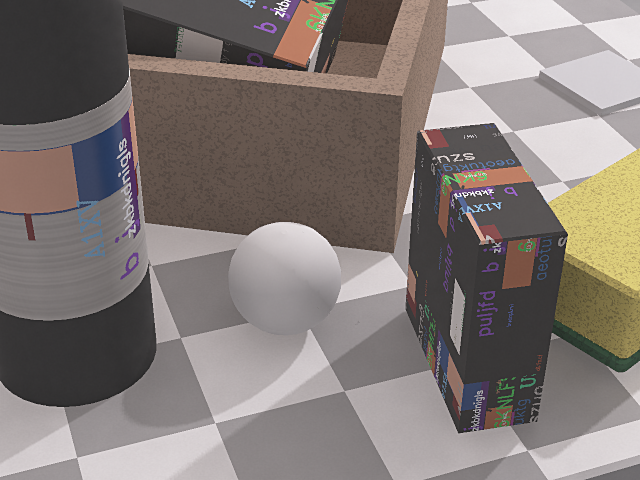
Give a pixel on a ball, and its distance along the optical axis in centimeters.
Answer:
[284,278], 41.0 centimeters

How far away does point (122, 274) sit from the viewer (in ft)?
1.27

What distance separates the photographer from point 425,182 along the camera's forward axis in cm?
40.0

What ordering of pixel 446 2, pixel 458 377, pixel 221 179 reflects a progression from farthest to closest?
pixel 446 2
pixel 221 179
pixel 458 377

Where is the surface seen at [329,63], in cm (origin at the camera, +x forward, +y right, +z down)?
(55.3, 0.5, -8.5)

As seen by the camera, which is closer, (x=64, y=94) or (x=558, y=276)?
(x=64, y=94)

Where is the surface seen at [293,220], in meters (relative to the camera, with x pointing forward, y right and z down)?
(0.482, -0.011, -0.008)

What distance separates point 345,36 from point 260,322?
0.26 meters

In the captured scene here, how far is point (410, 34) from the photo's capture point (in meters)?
0.48

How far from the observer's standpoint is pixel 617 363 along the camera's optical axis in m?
0.42

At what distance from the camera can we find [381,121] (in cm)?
44.6

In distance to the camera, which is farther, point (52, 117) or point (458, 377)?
point (458, 377)

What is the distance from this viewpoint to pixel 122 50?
0.35m

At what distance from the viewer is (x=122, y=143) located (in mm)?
364

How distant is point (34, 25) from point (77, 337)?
4.48 inches

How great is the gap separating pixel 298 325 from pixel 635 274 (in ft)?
0.40

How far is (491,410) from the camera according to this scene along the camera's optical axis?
0.39m

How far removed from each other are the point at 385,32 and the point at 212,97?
0.659 feet
